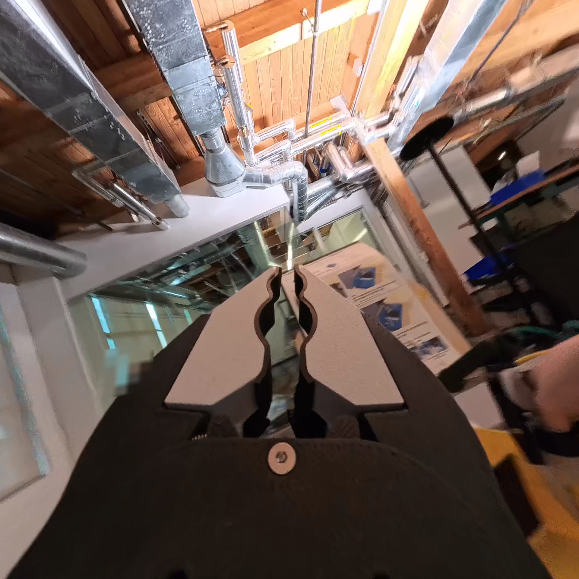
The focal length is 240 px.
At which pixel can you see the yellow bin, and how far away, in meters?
[539,501], 0.290 meters

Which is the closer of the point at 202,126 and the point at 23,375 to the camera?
the point at 202,126

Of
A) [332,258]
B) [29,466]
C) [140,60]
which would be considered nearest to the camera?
[332,258]

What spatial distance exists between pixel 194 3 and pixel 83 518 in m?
2.809

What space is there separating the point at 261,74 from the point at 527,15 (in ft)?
12.923

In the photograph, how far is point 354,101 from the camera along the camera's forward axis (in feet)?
9.461

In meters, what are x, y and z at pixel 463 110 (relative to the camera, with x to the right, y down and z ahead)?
(2.530, -2.591, 3.523)

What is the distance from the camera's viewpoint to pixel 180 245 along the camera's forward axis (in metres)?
2.942

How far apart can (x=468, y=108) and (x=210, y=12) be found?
3647 millimetres

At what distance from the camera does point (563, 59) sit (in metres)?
3.515

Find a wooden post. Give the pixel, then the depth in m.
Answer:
(419, 232), 2.950 m

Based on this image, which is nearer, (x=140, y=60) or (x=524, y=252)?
(x=524, y=252)

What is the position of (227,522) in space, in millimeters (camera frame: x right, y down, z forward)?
(-11, 40, 42)

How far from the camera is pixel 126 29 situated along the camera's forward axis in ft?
5.741

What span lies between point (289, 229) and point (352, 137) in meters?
1.497

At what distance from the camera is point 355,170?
3.264m

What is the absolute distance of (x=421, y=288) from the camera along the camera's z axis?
592 millimetres

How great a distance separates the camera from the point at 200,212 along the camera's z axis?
9.810ft

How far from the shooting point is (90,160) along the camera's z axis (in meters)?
2.059
